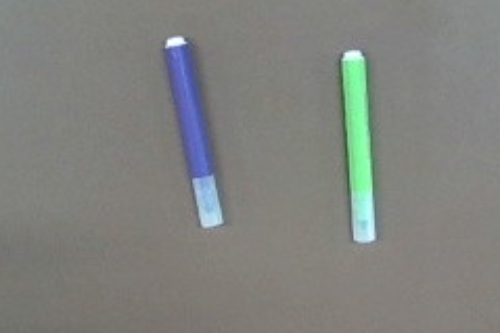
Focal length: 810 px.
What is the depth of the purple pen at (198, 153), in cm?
56.5
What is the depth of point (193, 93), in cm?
55.9
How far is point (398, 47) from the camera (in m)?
0.561
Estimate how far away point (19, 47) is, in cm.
56.0
